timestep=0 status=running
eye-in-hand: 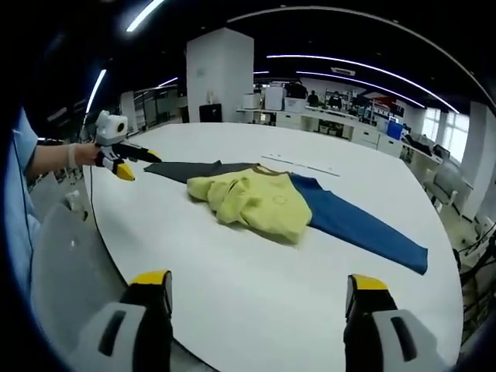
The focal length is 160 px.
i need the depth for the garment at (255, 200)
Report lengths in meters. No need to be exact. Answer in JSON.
{"value_m": 0.3}
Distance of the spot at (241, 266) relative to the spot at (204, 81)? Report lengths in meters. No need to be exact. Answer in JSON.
{"value_m": 3.2}
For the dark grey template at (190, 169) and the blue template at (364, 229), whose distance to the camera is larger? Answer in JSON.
{"value": "dark grey template"}
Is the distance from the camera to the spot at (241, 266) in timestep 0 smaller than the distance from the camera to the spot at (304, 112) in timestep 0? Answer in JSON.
{"value": true}
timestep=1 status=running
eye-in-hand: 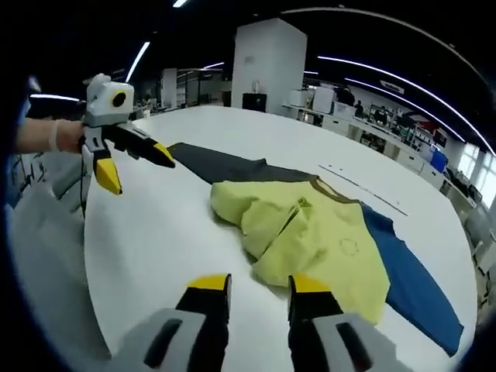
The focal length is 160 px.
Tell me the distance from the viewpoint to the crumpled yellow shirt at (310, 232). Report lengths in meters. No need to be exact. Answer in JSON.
{"value_m": 0.2}
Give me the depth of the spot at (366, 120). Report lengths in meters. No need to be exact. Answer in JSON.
{"value_m": 3.8}
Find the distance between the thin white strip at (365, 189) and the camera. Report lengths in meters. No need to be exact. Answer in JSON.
{"value_m": 0.4}
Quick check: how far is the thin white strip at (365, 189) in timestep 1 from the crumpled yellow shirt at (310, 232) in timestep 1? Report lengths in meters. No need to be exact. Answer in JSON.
{"value_m": 0.3}
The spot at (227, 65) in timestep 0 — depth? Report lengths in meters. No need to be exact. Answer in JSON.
{"value_m": 2.1}
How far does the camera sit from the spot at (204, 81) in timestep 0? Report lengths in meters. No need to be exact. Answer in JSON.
{"value_m": 2.3}
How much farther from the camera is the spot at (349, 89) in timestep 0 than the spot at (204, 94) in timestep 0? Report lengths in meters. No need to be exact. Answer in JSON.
{"value_m": 1.8}
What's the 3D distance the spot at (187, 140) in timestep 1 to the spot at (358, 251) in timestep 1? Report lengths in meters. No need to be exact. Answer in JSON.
{"value_m": 0.6}
